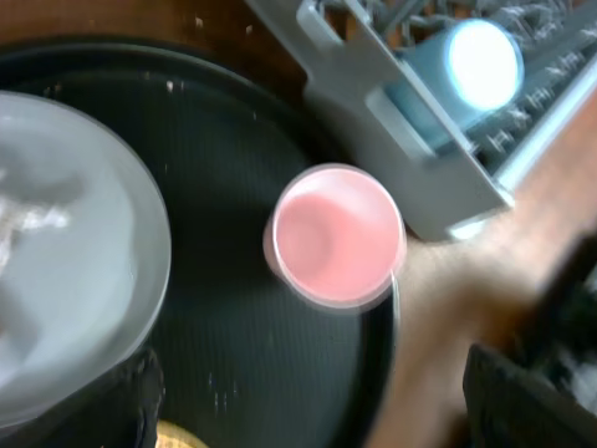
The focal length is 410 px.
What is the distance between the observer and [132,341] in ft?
0.832

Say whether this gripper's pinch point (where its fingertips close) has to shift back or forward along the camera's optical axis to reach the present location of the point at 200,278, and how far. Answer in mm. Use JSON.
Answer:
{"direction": "forward", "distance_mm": 189}

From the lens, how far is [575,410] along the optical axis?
0.062 meters

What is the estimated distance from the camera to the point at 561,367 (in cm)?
32.8

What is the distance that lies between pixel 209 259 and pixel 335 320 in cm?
10.4

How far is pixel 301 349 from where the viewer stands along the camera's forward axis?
297mm

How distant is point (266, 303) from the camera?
295 millimetres

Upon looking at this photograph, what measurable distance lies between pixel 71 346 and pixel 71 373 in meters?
0.016

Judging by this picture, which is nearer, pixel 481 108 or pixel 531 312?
pixel 481 108

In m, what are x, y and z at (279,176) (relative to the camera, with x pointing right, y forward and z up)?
(-0.014, 0.309, 0.036)

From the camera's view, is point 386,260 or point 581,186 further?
point 581,186

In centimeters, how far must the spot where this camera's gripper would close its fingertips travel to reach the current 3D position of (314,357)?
21.4

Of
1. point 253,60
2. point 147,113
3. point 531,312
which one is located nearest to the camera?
point 147,113

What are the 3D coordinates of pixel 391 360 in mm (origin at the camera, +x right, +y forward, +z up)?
(70, 300, -102)

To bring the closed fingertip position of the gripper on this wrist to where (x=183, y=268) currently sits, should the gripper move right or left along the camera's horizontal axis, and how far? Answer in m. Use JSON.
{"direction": "left", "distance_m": 0.082}

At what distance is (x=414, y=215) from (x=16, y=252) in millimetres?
276

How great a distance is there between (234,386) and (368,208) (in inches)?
6.05

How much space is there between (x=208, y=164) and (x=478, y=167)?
0.182 metres

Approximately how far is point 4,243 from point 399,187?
258 mm

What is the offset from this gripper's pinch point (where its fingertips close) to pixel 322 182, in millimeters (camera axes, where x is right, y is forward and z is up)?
(11, 148, 59)

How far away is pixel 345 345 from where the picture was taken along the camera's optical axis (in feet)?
1.007

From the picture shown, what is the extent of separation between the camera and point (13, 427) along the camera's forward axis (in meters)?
0.245

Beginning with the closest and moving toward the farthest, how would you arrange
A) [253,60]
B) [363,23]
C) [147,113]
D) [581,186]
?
[363,23] → [147,113] → [253,60] → [581,186]

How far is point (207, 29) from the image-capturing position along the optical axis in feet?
1.010

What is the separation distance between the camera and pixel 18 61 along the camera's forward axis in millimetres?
255

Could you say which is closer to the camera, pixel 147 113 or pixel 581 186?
pixel 147 113

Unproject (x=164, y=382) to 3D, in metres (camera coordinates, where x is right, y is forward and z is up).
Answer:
(-0.088, 0.270, -0.105)
